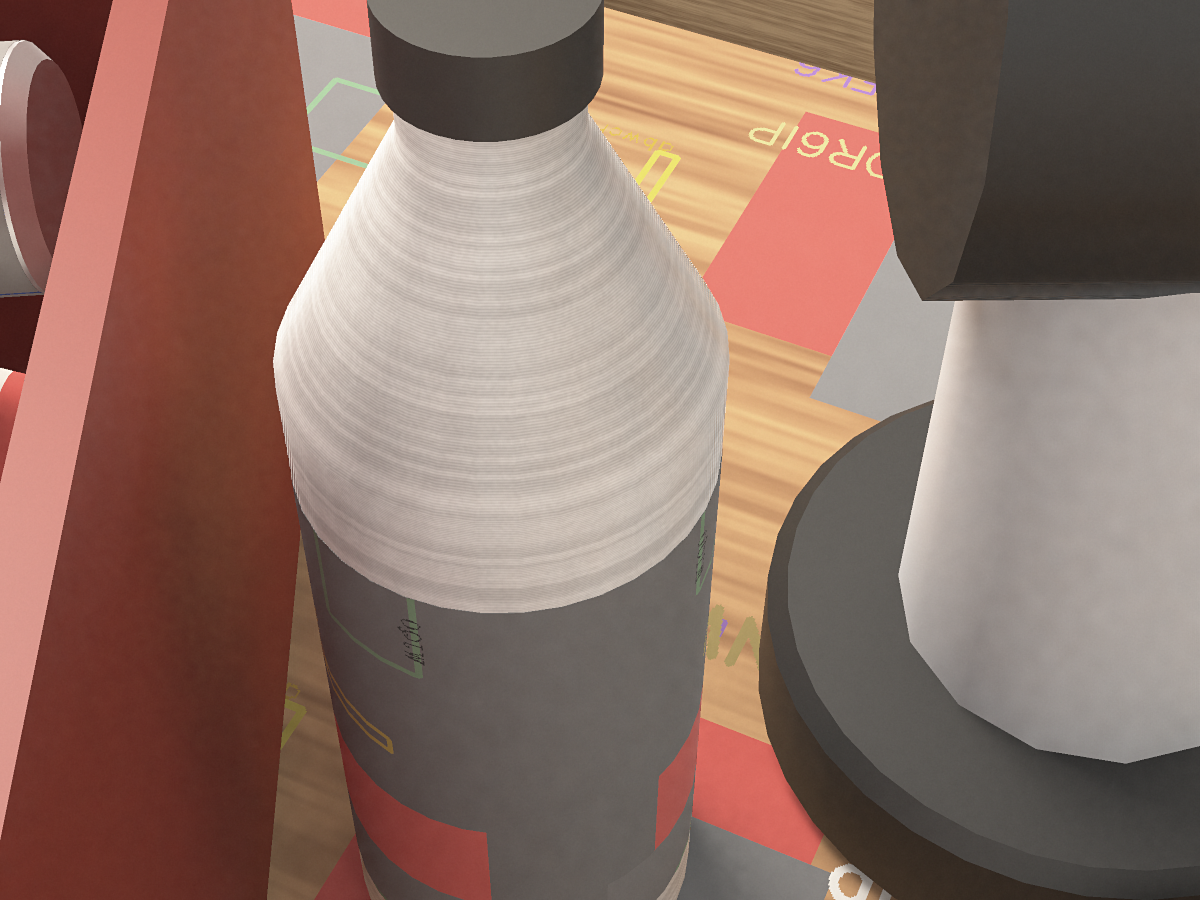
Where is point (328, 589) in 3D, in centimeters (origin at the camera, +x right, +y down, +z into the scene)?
(-4.3, 2.2, 29.5)

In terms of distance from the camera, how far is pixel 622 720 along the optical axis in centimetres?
30.8

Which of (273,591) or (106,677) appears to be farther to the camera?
(273,591)

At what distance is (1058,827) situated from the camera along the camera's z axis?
1.175 ft

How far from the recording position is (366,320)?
0.842 ft

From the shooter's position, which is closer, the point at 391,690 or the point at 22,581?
the point at 22,581

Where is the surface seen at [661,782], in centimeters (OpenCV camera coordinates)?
(1.1, 6.0, 33.6)

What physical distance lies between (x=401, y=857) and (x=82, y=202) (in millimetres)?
140

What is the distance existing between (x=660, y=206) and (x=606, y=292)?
27.9cm

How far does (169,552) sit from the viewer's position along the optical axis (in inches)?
11.52

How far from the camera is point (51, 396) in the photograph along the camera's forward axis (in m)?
0.24

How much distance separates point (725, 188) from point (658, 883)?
0.23 meters

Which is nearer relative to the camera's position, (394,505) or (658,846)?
(394,505)

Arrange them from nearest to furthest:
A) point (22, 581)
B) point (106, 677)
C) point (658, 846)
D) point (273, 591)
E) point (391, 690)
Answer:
point (22, 581) → point (106, 677) → point (391, 690) → point (658, 846) → point (273, 591)

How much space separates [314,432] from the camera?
0.27 meters

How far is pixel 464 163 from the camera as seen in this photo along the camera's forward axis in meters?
0.24

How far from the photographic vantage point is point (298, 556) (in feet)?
1.46

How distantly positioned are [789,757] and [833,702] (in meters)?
0.02

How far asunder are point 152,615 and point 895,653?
0.547 feet

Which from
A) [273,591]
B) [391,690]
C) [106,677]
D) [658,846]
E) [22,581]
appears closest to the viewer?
[22,581]

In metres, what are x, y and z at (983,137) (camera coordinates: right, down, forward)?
(0.049, -0.040, 0.240)

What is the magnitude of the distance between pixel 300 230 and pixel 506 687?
19.9 cm

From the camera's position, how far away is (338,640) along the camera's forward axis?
305mm
